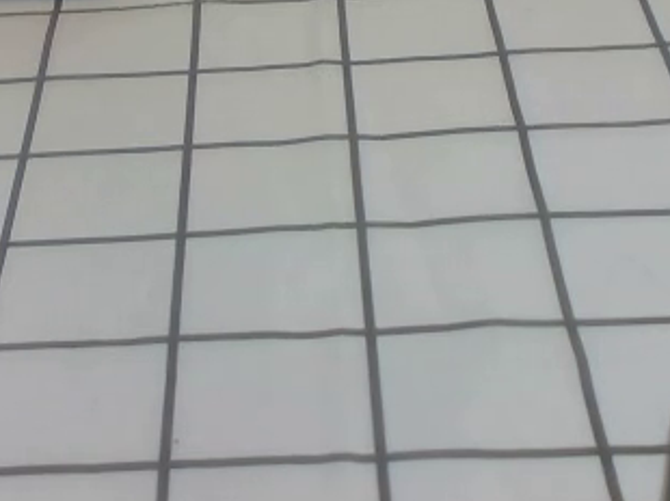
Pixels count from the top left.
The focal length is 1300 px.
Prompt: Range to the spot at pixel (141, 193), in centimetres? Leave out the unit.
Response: 35.0

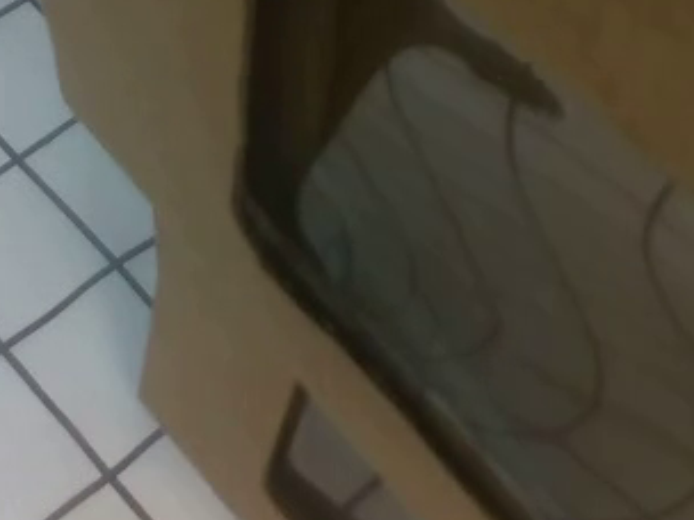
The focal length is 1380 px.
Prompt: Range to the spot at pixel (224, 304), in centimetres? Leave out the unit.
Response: 27.7

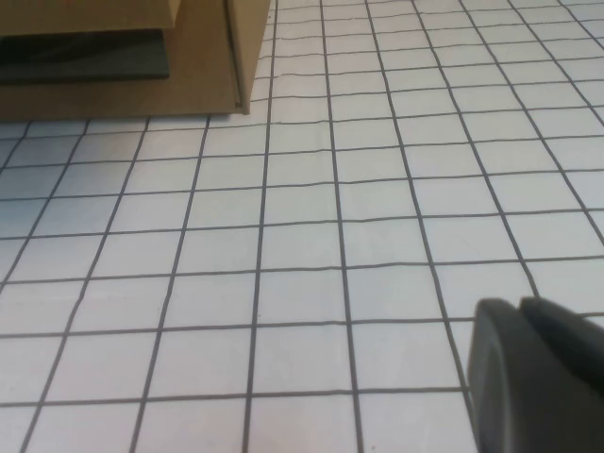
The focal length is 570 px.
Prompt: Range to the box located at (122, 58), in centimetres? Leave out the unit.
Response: 41.0

